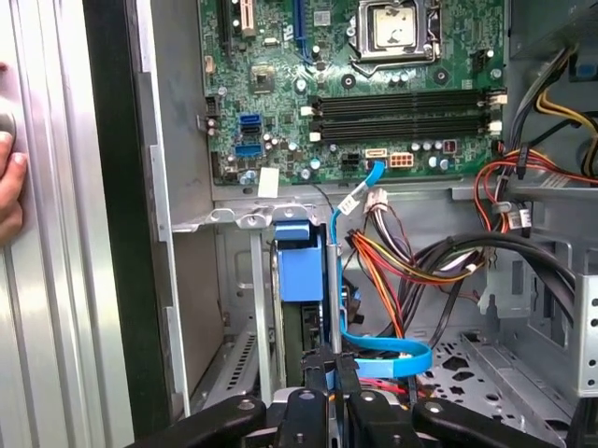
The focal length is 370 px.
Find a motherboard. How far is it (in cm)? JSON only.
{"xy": [324, 88], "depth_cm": 30.9}
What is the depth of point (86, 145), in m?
0.34
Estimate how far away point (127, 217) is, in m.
0.17
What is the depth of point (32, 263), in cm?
36.3
